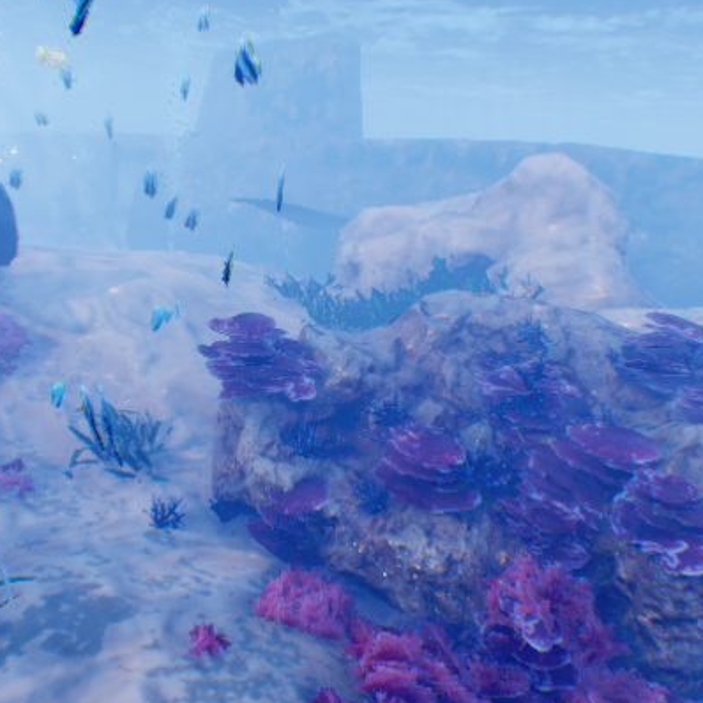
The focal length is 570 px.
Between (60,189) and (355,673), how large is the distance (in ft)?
110

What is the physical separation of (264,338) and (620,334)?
6046 millimetres

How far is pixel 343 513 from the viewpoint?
749 cm

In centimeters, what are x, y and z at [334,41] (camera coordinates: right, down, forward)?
(-91, -1439, 2603)

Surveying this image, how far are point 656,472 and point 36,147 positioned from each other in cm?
3817

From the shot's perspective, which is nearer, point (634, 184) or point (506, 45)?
point (634, 184)

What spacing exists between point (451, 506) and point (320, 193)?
774 inches

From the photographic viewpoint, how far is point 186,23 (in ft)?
109

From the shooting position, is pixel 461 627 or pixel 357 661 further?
pixel 461 627

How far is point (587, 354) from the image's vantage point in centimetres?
947

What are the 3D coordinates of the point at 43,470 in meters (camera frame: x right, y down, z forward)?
(-5.11, 1.96, 8.83)

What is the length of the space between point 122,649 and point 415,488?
3.68m

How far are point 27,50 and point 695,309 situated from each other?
56.6 metres

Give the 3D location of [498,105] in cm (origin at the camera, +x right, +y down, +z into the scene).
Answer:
(1427, -2458, 5790)

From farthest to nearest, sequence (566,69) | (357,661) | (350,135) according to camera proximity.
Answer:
1. (566,69)
2. (350,135)
3. (357,661)

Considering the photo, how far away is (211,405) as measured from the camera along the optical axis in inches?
431

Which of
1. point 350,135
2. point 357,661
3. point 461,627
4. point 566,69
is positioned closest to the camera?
point 357,661

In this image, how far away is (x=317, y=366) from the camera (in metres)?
8.99

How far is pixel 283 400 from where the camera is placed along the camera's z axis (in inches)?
355

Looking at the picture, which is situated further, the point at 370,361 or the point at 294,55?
the point at 294,55

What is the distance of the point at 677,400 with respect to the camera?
7945mm

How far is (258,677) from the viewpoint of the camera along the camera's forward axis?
499cm

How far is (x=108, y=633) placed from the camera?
5258mm
